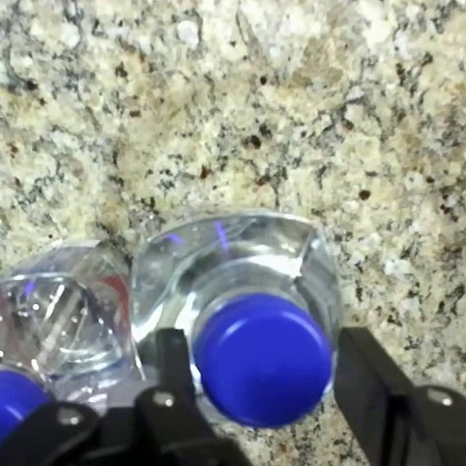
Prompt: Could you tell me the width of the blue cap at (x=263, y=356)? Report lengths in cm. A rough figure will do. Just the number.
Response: 3

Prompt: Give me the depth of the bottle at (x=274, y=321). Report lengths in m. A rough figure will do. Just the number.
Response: 0.14

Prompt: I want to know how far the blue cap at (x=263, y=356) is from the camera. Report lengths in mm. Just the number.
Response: 140

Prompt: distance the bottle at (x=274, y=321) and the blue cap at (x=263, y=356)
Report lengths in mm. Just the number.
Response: 8

